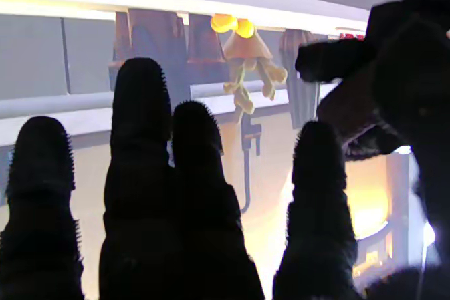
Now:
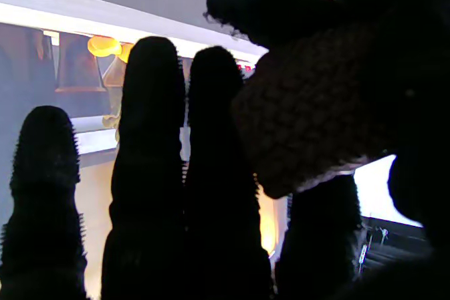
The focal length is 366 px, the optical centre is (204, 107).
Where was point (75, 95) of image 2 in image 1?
[202, 65]
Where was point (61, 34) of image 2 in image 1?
[189, 15]
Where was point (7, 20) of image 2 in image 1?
[150, 6]
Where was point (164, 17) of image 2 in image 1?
out of view
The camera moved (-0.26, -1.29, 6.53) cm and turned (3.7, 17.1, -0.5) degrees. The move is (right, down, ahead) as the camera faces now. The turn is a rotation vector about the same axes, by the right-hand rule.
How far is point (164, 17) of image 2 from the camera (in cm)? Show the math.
Same point in image 1: out of view, so can't triangulate
Depth by eye ≈ 59.2 cm
